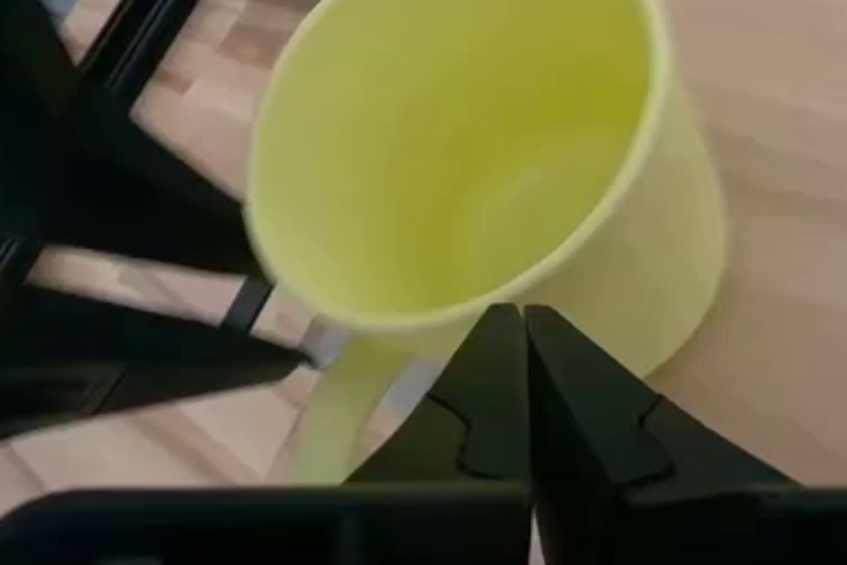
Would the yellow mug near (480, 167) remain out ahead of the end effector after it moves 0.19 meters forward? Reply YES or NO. NO
